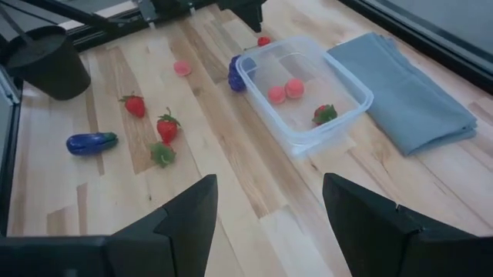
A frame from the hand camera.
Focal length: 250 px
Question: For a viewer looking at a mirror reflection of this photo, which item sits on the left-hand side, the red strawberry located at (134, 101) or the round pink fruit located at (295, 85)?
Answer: the round pink fruit

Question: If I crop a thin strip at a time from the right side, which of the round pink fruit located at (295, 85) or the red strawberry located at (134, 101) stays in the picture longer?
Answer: the red strawberry

